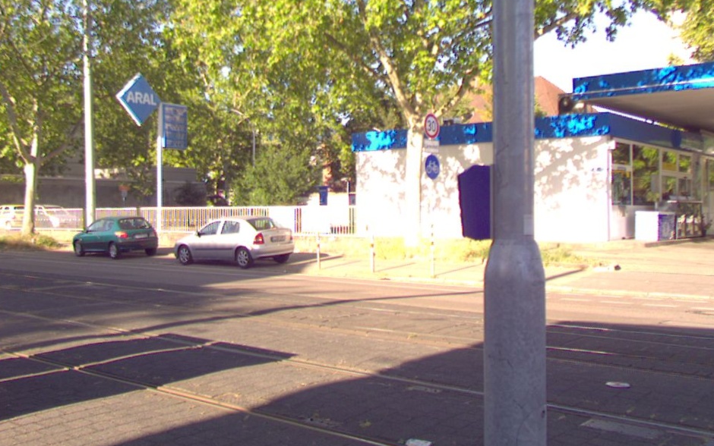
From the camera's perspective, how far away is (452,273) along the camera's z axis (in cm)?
1840

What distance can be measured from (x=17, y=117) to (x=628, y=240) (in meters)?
27.1

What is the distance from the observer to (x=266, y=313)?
10.1m

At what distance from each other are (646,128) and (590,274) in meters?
10.3

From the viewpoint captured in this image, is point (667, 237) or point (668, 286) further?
point (667, 237)

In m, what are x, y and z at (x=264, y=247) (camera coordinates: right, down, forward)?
(-2.58, 0.67, 20.98)

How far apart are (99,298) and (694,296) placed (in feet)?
34.0

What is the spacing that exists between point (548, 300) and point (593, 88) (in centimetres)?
1208

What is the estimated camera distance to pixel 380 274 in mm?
18691

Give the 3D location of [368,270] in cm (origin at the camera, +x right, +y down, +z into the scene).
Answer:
(29, 118, 1956)

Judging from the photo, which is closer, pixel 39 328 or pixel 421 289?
pixel 39 328

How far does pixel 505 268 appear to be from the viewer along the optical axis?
62.5 feet

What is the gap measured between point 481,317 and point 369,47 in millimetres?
16710

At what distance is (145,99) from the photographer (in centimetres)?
3029

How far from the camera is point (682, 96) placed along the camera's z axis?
23.5m

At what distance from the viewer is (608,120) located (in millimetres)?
23019

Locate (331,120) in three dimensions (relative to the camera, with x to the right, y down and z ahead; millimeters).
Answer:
(-2031, -7699, 58117)

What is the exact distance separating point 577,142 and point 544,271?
22.9 ft

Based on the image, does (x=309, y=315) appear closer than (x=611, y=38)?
Yes

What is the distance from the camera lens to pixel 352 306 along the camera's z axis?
10865 millimetres

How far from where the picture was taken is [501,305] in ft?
37.6

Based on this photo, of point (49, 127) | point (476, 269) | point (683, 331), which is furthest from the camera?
point (49, 127)

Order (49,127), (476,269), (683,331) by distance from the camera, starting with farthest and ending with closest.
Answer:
(49,127) → (476,269) → (683,331)
